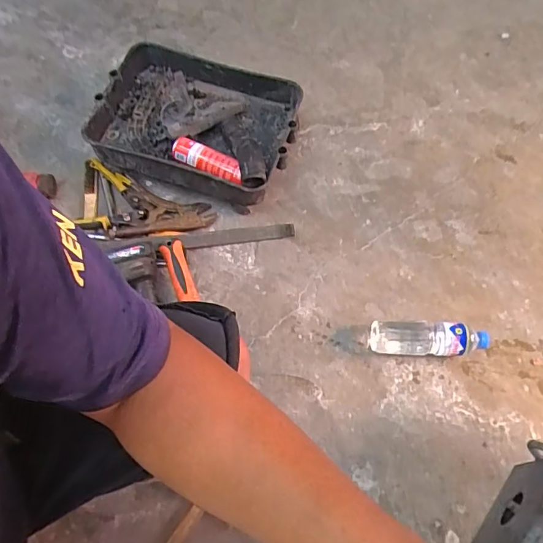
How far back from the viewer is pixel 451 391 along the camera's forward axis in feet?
2.881

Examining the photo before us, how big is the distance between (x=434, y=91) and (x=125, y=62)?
71.0 centimetres

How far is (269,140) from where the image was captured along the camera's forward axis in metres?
1.029

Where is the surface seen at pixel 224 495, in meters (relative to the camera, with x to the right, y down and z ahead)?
(-0.031, 0.147, 0.316)

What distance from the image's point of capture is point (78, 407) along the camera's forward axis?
0.342 metres

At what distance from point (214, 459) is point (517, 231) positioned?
0.918 m

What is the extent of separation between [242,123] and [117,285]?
0.777 meters

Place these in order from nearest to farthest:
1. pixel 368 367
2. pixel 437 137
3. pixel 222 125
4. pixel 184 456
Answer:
pixel 184 456 < pixel 368 367 < pixel 222 125 < pixel 437 137

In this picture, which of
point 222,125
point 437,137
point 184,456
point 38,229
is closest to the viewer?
point 38,229

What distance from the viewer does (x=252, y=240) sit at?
97.9 cm

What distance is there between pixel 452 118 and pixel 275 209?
1.653ft

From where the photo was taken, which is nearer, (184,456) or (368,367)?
(184,456)

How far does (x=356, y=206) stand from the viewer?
1018 mm

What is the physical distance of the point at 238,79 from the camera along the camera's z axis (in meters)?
1.024

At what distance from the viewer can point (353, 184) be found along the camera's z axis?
1.038 metres

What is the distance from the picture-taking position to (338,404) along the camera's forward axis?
86.9 centimetres

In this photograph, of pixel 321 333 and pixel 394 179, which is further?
pixel 394 179

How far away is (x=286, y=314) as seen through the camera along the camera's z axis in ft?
3.052

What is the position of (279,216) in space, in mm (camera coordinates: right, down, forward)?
(16, -115, 1005)

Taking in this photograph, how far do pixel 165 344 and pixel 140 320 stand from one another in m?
0.029

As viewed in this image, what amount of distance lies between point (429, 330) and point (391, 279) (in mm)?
127

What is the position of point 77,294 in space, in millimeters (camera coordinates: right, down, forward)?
(-117, 14, 292)
